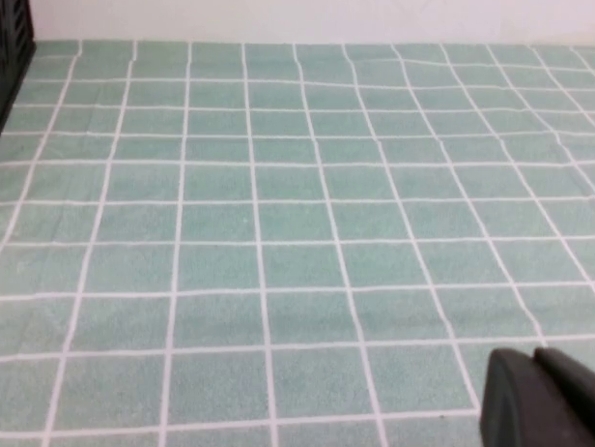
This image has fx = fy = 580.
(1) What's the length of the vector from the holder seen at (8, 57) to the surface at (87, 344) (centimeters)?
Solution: ~24.2 centimeters
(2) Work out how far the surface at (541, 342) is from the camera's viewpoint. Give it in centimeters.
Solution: 28.8 centimeters.
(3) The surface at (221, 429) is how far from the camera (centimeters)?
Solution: It's roughly 23.7 centimeters from the lens.
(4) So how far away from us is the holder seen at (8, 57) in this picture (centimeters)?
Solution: It's roughly 40.0 centimeters from the lens.
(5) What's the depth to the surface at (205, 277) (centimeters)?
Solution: About 29.7 centimeters.
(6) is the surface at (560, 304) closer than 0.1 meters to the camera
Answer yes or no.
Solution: No
